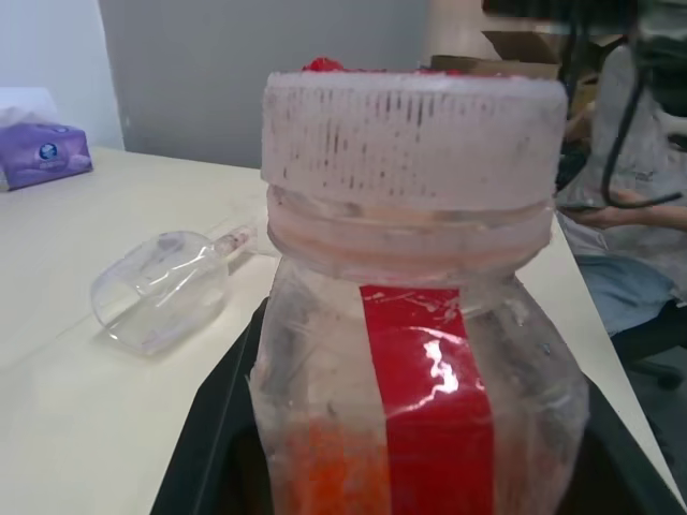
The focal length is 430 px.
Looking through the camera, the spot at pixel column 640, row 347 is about 0.923 m away.
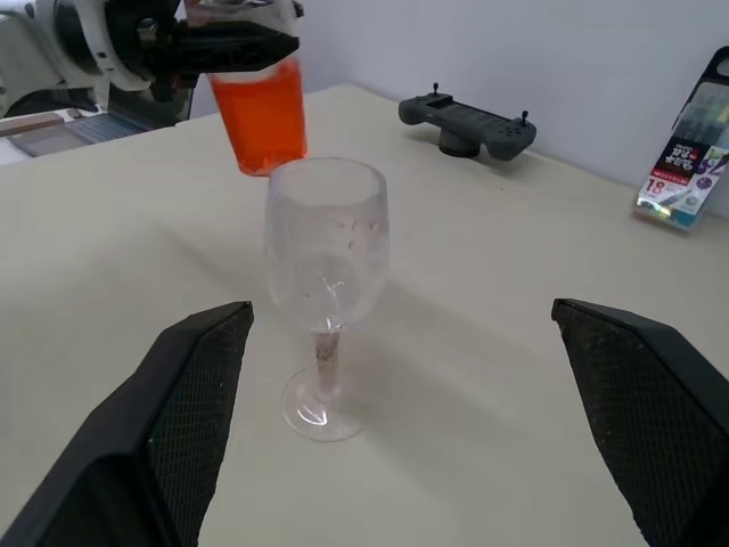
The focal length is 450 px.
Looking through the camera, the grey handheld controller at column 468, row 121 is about 0.657 m away.
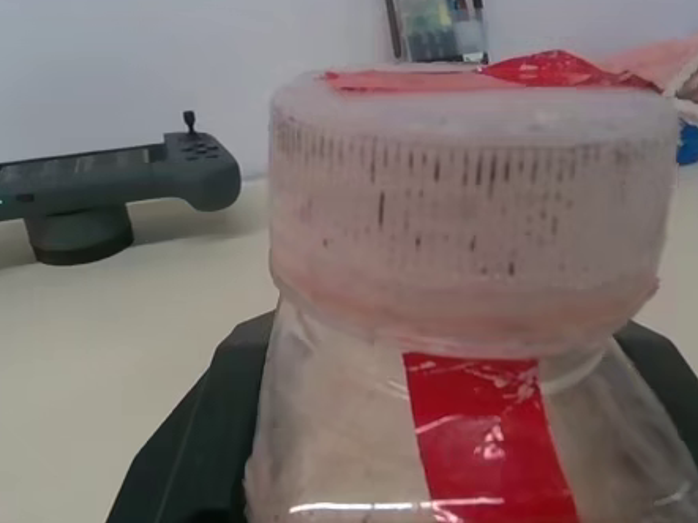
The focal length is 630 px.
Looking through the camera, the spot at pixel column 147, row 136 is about 0.514 m away.
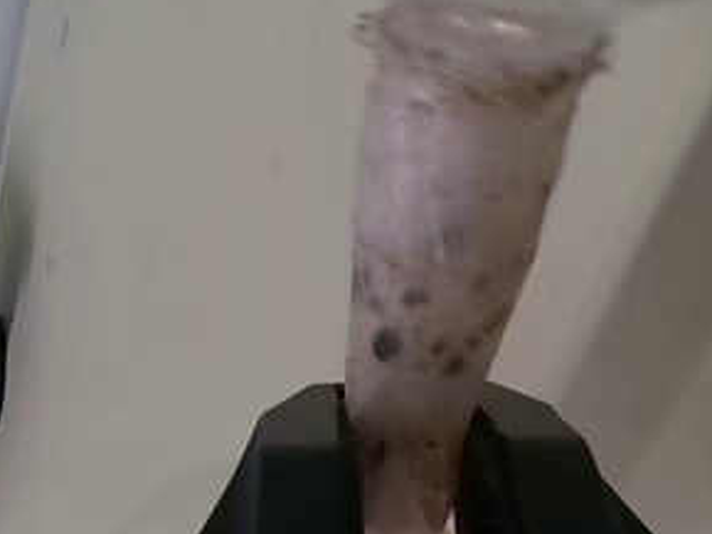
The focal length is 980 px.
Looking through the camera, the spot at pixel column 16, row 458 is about 0.461 m away.
